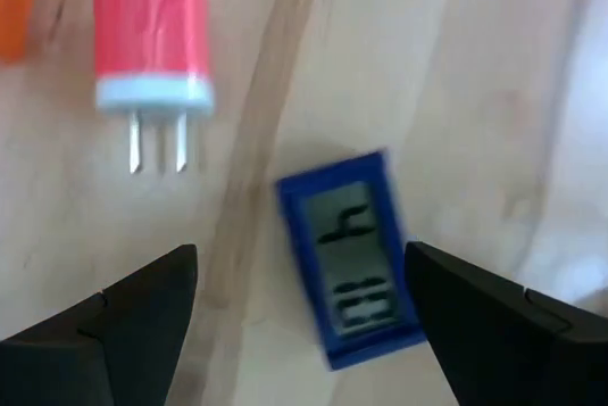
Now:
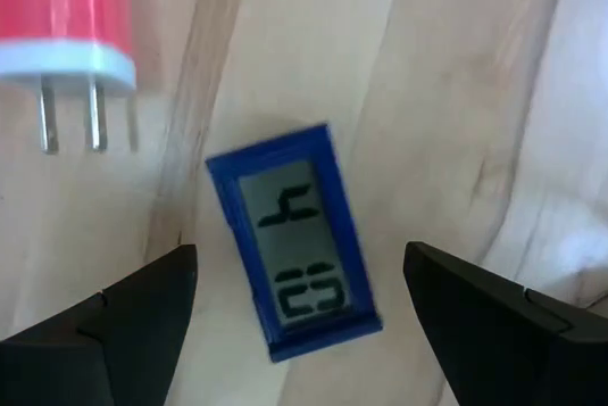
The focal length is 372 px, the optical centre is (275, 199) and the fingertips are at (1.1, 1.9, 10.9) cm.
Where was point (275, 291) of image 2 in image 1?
[333, 303]
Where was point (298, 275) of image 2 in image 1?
[353, 288]
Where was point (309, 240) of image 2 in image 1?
[364, 256]
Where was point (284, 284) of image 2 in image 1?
[341, 297]
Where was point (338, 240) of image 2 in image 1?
[388, 256]
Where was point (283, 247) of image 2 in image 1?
[341, 262]
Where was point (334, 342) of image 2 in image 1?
[386, 352]
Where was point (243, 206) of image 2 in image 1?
[306, 223]
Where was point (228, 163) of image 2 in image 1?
[296, 183]
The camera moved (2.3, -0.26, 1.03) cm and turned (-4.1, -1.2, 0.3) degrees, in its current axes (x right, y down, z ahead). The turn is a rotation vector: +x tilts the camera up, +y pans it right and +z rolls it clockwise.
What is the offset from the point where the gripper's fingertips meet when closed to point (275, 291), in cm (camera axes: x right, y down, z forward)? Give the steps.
In image 1: (333, 303)
Lens distortion: small
With the camera's turn undone = (333, 303) rotated by (4.1, 1.2, -0.3) degrees = (340, 275)
Disparity in x = 340 - 275 = 65 px
Pixels from centre = 340 - 275 = 65 px
Depth = (focal length * move right - pixels from centre * move ahead) / disparity = (372 * 2.3 - 65 * 1.03) / 65 = (855.6 - 66.95) / 65 = 788.65 / 65 = 12.1 cm
Right of the camera = (x - centre x) * depth / focal length = (275 - 275) * 12.1 / 372 = 0.0 cm
Down from the camera = (y - centre y) * depth / focal length = (291 - 199) * 12.1 / 372 = 3.0 cm
From the fingertips = (right, down, depth) - fingertips = (0.0, 3.0, 12.1) - (1.1, 1.9, 10.9) = (-1.1, 1.1, 1.2) cm
Between the fingers? maybe
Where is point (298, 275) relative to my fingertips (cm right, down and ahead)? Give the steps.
In image 1: (353, 288)
Lens distortion: small
With the camera's turn undone = (353, 288) rotated by (4.1, 1.2, -0.3) degrees = (360, 260)
Disparity in x = 360 - 298 = 62 px
Pixels from centre = 360 - 275 = 85 px
Depth = (focal length * move right - pixels from centre * move ahead) / disparity = (372 * 2.3 - 85 * 1.03) / 62 = (855.6 - 87.55) / 62 = 768.05 / 62 = 12.4 cm
Right of the camera = (x - centre x) * depth / focal length = (298 - 275) * 12.4 / 372 = 0.8 cm
Down from the camera = (y - centre y) * depth / focal length = (275 - 199) * 12.4 / 372 = 2.5 cm
From the fingertips = (right, down, depth) - fingertips = (0.8, 2.5, 12.4) - (1.1, 1.9, 10.9) = (-0.3, 0.6, 1.5) cm
Between the fingers? maybe
